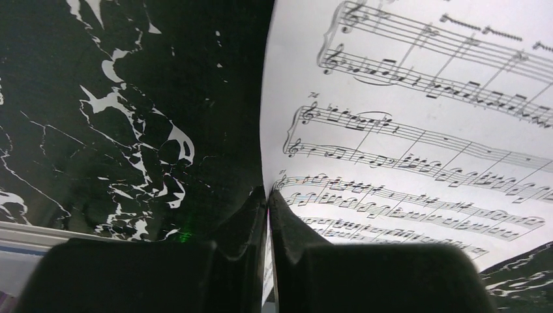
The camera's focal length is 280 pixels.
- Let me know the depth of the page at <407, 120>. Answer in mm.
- 122 mm
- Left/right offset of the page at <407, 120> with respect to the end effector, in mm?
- 62 mm right
